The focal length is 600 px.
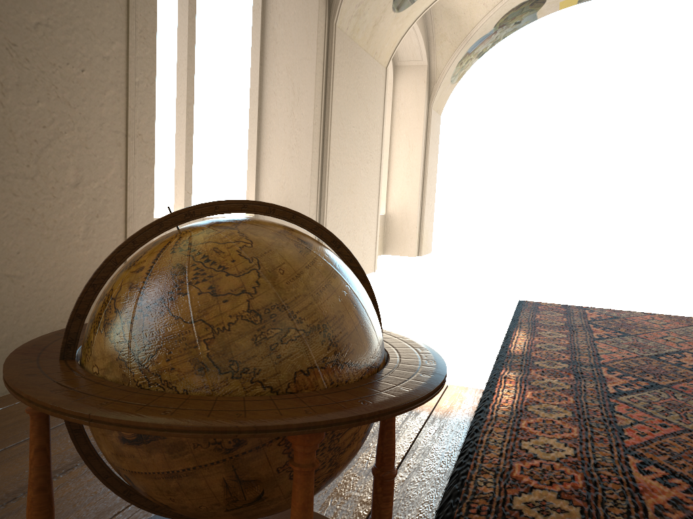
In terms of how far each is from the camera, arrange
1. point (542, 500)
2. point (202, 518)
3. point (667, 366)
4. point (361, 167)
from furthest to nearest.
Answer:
point (361, 167), point (667, 366), point (542, 500), point (202, 518)

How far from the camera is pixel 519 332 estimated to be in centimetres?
709

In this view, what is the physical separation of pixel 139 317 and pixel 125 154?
157 inches

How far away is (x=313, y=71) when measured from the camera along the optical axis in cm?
904

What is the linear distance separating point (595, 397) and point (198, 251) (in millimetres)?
4062

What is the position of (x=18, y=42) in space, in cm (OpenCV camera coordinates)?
(-219, -153, 400)

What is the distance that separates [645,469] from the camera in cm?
342

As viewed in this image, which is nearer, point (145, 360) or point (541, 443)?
point (145, 360)

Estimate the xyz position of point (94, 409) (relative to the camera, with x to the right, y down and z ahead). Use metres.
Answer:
(-0.54, 0.30, 1.28)

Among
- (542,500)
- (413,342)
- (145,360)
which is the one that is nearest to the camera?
(145,360)

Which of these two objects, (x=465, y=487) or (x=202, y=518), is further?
(x=465, y=487)

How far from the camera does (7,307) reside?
410 centimetres

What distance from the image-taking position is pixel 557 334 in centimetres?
709

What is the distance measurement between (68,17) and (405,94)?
42.7 feet

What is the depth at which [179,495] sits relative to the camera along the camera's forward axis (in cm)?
153

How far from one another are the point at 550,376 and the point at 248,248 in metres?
4.30

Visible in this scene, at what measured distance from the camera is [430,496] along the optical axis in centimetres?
302

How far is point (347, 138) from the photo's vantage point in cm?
1036

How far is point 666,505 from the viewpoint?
3006 mm

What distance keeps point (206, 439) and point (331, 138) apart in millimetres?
8607

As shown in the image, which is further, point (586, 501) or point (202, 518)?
point (586, 501)

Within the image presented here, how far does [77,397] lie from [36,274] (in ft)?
11.1

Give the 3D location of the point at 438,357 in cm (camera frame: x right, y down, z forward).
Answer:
(29, 27, 189)
